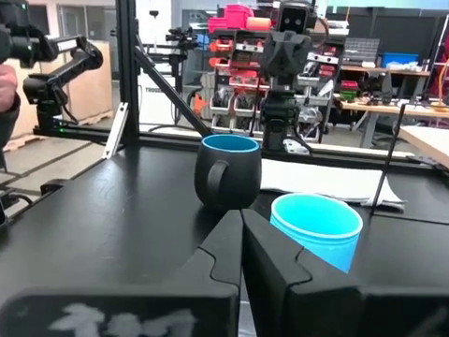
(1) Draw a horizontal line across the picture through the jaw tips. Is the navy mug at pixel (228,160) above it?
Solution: Yes.
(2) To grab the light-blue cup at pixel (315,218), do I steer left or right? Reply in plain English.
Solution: Confirmed: right.
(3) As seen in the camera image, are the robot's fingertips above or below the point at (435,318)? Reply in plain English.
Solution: The robot's fingertips appear above the point at (435,318) in the camera image.
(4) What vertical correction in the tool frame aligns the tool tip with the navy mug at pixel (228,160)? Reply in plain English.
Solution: Move 8.0 centimeters down.
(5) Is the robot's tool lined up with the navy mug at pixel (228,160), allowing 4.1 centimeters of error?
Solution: no
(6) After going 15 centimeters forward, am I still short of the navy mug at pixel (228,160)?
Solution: yes
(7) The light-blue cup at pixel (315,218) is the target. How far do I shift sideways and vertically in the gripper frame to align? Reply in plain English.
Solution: Move 10.7 centimeters right and 11.3 centimeters down.
